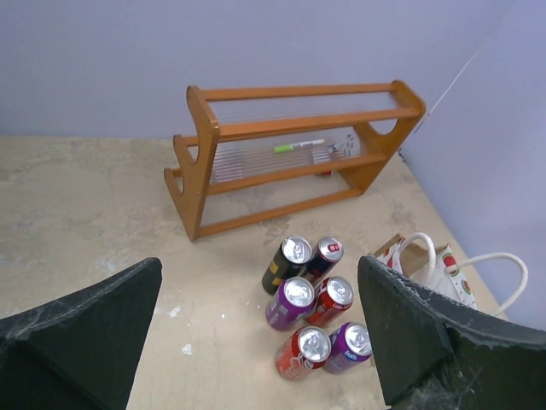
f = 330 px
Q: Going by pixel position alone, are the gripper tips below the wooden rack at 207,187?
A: Yes
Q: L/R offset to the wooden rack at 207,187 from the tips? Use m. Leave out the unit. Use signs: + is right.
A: -0.106
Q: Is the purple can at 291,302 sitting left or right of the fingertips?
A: right
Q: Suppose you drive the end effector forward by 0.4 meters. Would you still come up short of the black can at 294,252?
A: No
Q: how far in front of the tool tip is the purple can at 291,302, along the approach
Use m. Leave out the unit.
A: 0.172
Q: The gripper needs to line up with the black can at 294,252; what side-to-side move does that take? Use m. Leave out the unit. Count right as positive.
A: 0.040
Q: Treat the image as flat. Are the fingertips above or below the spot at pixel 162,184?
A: Below
